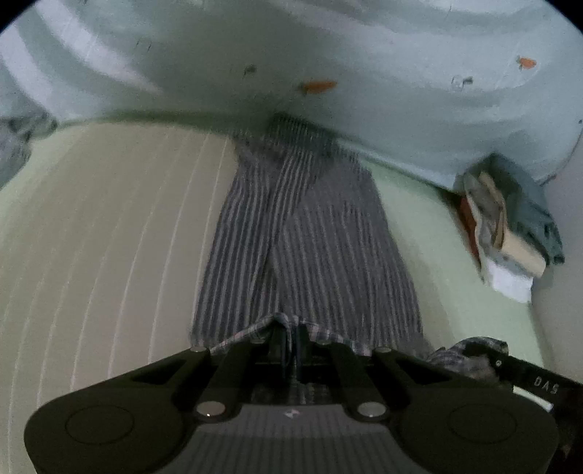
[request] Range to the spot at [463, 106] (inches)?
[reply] 16.2 in
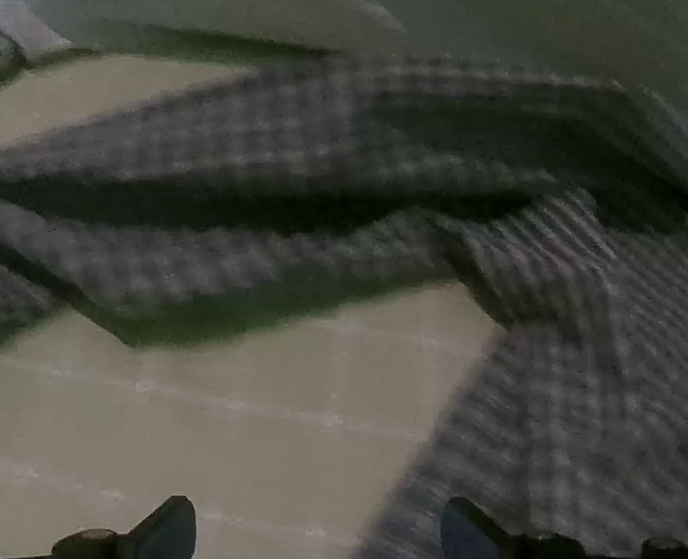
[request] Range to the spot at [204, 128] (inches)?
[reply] 9.4 in
